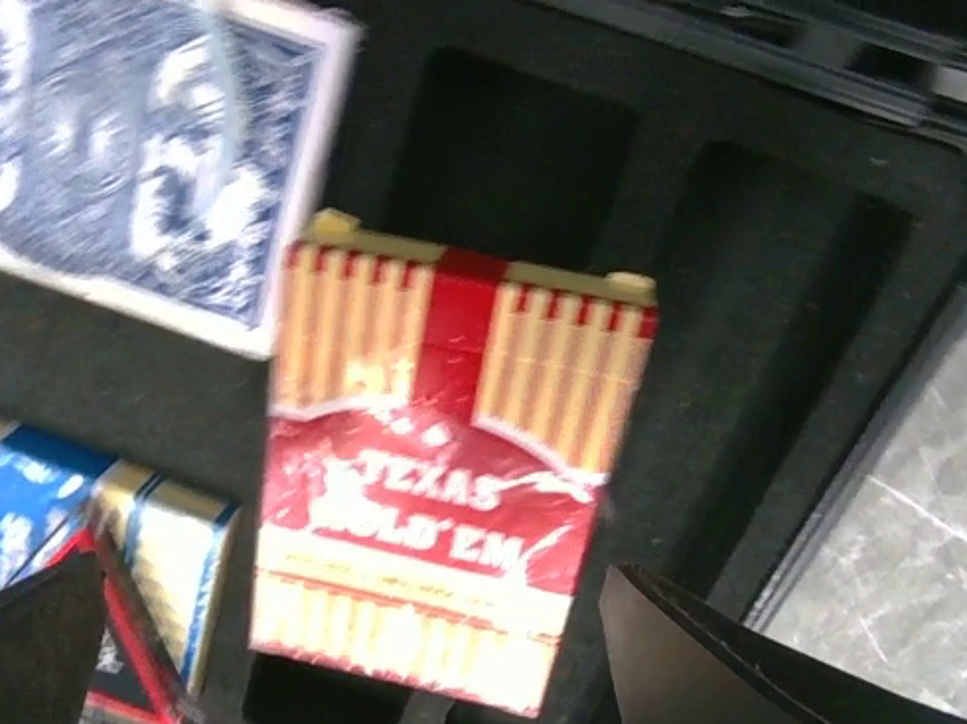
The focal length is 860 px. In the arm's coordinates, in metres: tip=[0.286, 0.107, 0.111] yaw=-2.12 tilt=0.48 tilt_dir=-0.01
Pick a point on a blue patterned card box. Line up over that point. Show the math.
Blue patterned card box: pixel (93, 148)
Spot straight below the gripper: (386, 511)
Offset right in the image ≈ -0.059 m
Offset up in the image ≈ 0.066 m
Image right, in the arm's axes = (cos(yaw), sin(yaw)) = (cos(-2.12), sin(-2.12)) = (-0.522, -0.853)
Image up, in the arm's axes = (-sin(yaw), cos(yaw)) = (0.853, -0.522)
Move = offset right × image right + offset up × image up = -0.059 × (-0.522, -0.853) + 0.066 × (0.853, -0.522) = (0.087, 0.016) m
Goal = tip + move = (0.286, 0.107) + (0.087, 0.016) = (0.373, 0.123) m
Distance to move = √(0.087² + 0.016²) = 0.088 m
Lined up already (within 0.02 m)? 0.088 ≥ 0.02, so no
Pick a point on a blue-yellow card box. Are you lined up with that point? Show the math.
Blue-yellow card box: pixel (24, 523)
Spot straight below the gripper: (386, 511)
Offset right in the image ≈ -0.092 m
Offset up in the image ≈ -0.020 m
Image right, in the arm's axes = (cos(yaw), sin(yaw)) = (cos(-2.12), sin(-2.12)) = (-0.522, -0.853)
Image up, in the arm's axes = (-sin(yaw), cos(yaw)) = (0.853, -0.522)
Move = offset right × image right + offset up × image up = -0.092 × (-0.522, -0.853) + (-0.020) × (0.853, -0.522) = (0.031, 0.089) m
Goal = tip + move = (0.286, 0.107) + (0.031, 0.089) = (0.317, 0.196) m
Distance to move = √(0.031² + 0.089²) = 0.094 m
Lined up (within 0.02 m)? 0.094 ≥ 0.02, so no
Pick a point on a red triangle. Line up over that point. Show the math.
Red triangle: pixel (123, 651)
Spot straight below the gripper: (386, 511)
Offset right in the image ≈ -0.066 m
Offset up in the image ≈ -0.049 m
Image right, in the arm's axes = (cos(yaw), sin(yaw)) = (cos(-2.12), sin(-2.12)) = (-0.522, -0.853)
Image up, in the arm's axes = (-sin(yaw), cos(yaw)) = (0.853, -0.522)
Move = offset right × image right + offset up × image up = -0.066 × (-0.522, -0.853) + (-0.049) × (0.853, -0.522) = (-0.007, 0.082) m
Goal = tip + move = (0.286, 0.107) + (-0.007, 0.082) = (0.279, 0.189) m
Distance to move = √((-0.007)² + 0.082²) = 0.082 m
Lined up already (within 0.02 m)? 0.082 ≥ 0.02, so no
